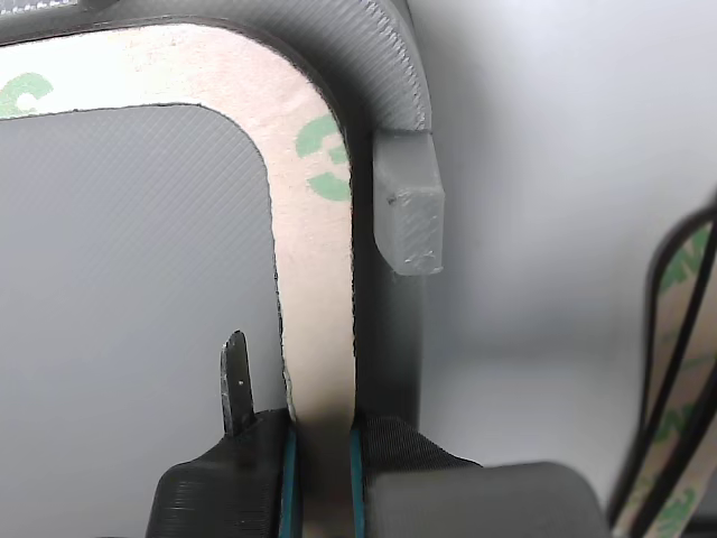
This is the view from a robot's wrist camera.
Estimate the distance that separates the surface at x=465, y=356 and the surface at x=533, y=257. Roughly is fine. approximately 33 mm
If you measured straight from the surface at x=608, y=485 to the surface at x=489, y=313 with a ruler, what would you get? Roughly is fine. approximately 81 mm
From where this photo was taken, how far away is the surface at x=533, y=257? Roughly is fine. approximately 184 mm
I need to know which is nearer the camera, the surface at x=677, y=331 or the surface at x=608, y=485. the surface at x=677, y=331
